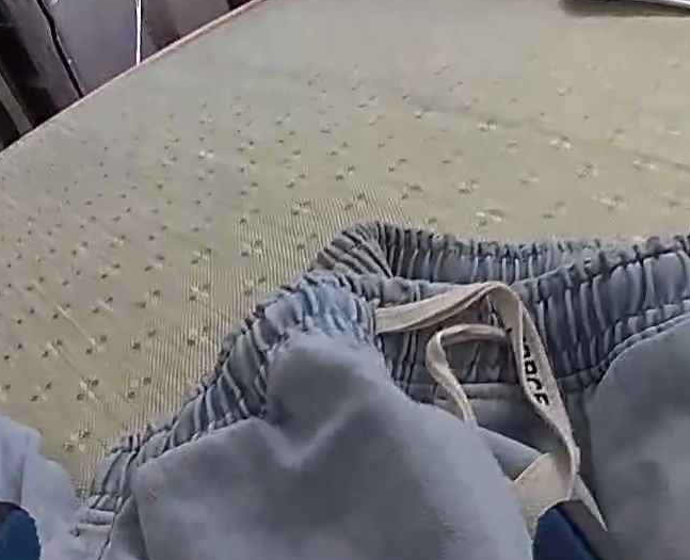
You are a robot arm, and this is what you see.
i need the depth for the point at column 671, row 394
[A] 0.389 m
[B] 0.132 m
[C] 0.077 m
[D] 0.227 m
D
What depth does the camera see the point at column 356, row 89 at?
[A] 0.623 m
[B] 1.069 m
A
How distant is the point at column 445, row 532 from the point at column 42, row 22?
[A] 2.123 m
[B] 1.159 m
B
Which sits in front relative to the camera, the point at column 629, row 461 or the point at column 445, row 532?
[A] the point at column 629, row 461
[B] the point at column 445, row 532
B
Depth reading at the point at column 416, row 353?
[A] 0.845 m
[B] 0.488 m
[C] 0.162 m
[D] 0.281 m
D
So how far away from us is the point at column 76, row 86 in this picture?
[A] 1.672 m
[B] 1.069 m
B
camera to the point at column 42, row 22 distance pls
[A] 1.022 m
[B] 1.757 m
[C] 3.022 m
A
What is the true 3D distance from the point at column 416, row 353 to the point at column 76, row 86?
[A] 2.078 m
[B] 1.011 m
B
